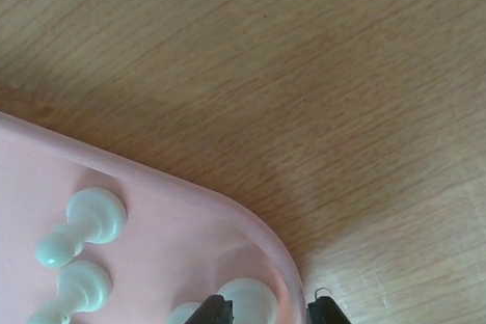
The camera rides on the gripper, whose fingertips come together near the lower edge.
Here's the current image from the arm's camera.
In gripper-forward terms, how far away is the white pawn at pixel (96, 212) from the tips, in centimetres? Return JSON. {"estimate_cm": 1.9}
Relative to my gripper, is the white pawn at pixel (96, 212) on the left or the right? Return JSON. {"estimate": "left"}
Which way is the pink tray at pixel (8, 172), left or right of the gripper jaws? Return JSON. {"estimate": "left"}
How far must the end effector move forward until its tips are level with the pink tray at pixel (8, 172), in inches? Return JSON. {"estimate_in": 1.2}
